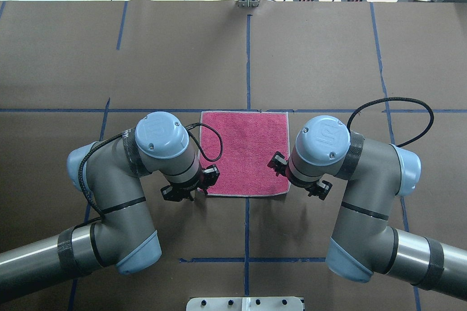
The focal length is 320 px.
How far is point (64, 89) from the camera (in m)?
0.919
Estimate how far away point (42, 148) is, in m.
0.849
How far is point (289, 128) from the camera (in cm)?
88.0
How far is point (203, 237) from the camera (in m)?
0.774
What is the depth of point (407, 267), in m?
0.468
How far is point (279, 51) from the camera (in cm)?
97.5
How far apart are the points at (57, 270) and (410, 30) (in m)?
1.102
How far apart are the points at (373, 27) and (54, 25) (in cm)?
100.8
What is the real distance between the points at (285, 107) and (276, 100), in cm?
3.5
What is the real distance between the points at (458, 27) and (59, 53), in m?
1.257
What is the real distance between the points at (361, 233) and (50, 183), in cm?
77.3
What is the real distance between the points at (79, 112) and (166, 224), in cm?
41.5
